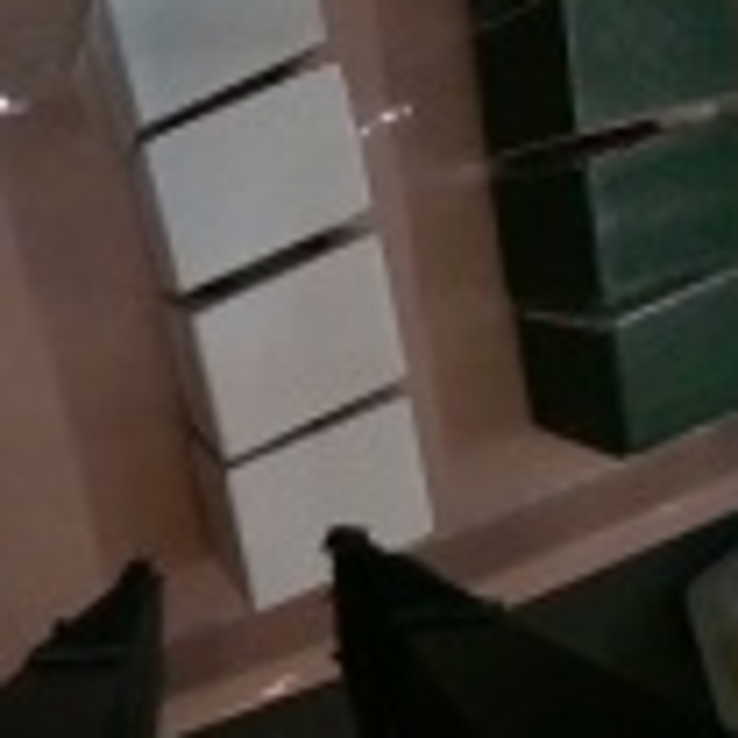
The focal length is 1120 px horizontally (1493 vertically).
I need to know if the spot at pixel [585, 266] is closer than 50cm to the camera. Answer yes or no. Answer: Yes.
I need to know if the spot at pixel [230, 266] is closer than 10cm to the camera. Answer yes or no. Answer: No.
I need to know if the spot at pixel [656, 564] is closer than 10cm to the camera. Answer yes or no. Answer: No.
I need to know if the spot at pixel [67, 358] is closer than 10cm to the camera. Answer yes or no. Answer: No.
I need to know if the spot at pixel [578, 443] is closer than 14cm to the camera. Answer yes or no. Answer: No.
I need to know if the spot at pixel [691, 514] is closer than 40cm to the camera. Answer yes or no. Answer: Yes.
